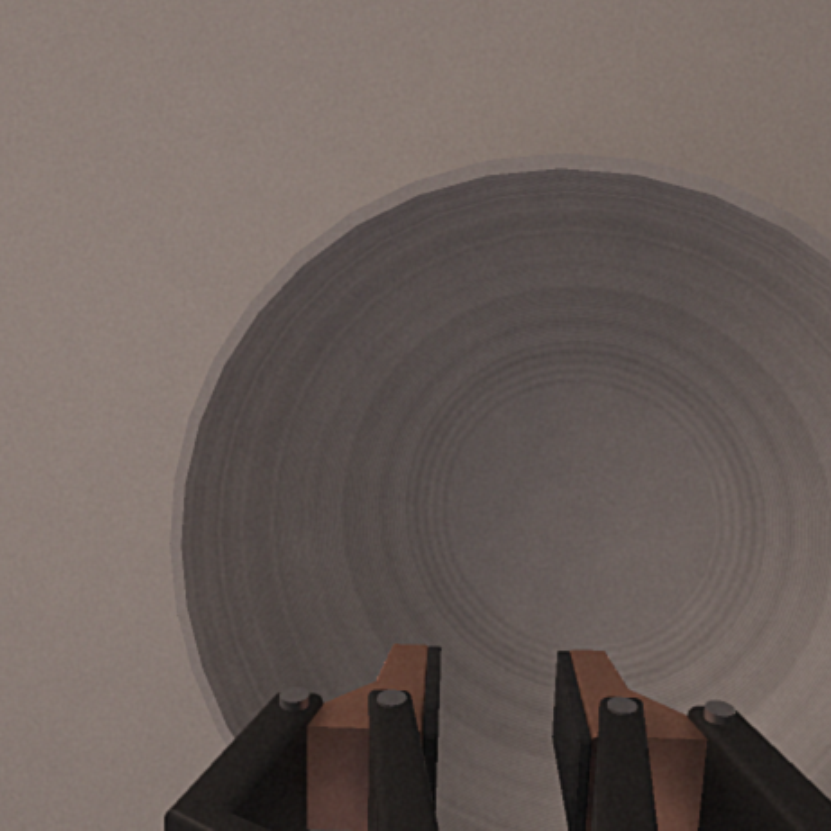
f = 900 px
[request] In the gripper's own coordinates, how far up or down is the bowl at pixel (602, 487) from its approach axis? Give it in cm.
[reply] 1.2 centimetres up
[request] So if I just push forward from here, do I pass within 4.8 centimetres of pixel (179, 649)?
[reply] nope
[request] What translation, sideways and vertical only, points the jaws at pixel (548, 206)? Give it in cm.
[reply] 1.3 centimetres to the right and 8.6 centimetres up
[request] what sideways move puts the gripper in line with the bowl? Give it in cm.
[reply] 3.2 centimetres to the right
